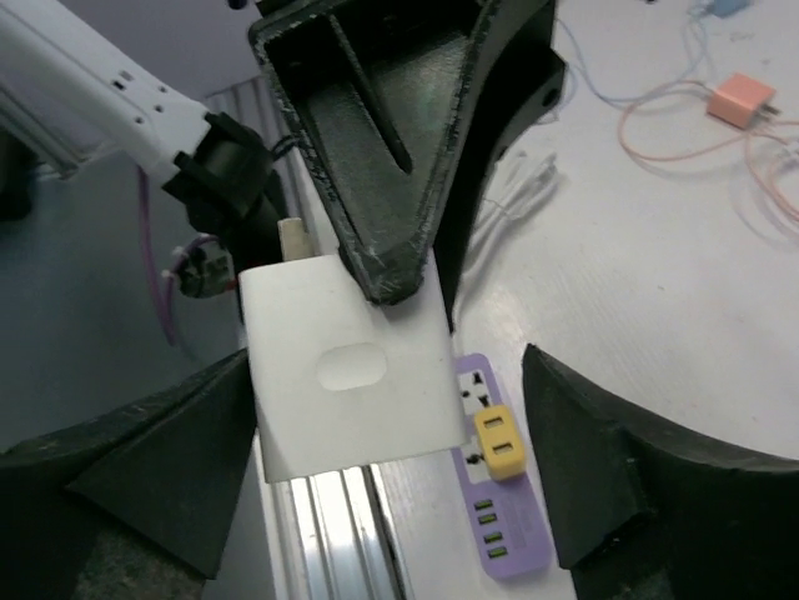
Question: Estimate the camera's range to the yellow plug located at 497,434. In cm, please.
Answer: 32.1 cm

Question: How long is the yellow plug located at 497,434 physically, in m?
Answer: 0.047 m

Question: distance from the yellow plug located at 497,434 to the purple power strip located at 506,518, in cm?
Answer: 6.6 cm

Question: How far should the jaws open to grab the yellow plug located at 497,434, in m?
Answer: 0.025 m

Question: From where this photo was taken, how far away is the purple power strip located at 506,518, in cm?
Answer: 33.8 cm

